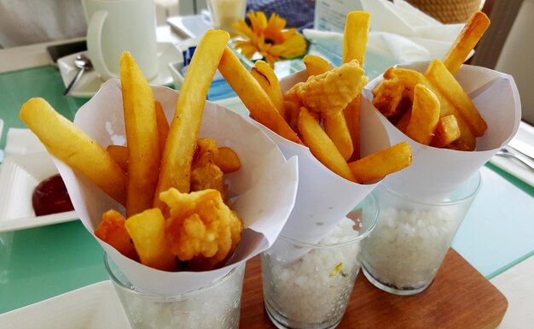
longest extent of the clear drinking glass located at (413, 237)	10.5 centimeters
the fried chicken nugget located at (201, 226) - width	4.4 centimeters
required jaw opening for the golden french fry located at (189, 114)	1.4 centimeters
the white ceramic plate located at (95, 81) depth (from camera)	67.8 centimeters
